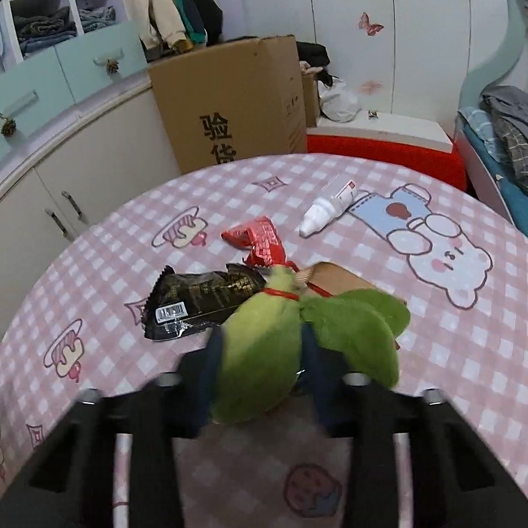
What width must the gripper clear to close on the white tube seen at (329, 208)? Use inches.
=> 0.9 in.
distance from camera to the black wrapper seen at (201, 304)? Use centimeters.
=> 15.2 cm.
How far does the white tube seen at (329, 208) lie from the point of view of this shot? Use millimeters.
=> 186 mm.
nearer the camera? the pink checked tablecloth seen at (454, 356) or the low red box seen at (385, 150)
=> The pink checked tablecloth.
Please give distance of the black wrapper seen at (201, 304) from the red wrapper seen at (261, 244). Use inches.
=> 2.1 in.
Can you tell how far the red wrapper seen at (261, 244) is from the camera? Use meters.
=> 0.168 m.
